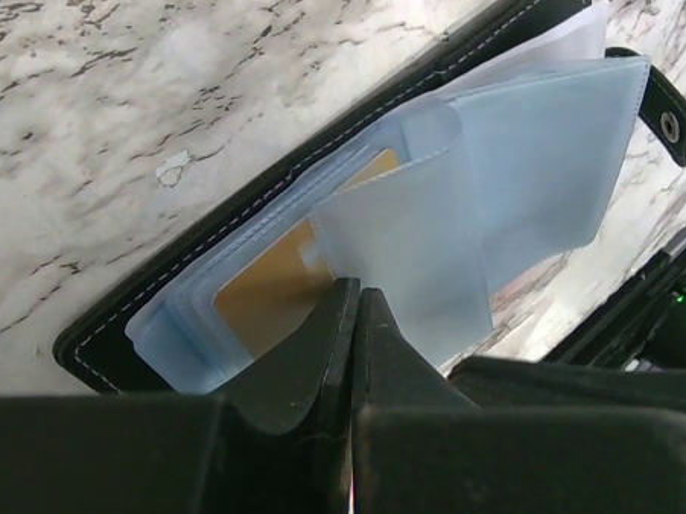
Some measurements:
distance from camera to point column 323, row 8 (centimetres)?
About 11 cm.
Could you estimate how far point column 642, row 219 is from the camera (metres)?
About 0.30 m.
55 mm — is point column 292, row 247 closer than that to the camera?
No.
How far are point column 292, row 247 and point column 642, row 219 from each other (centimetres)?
About 24 cm.
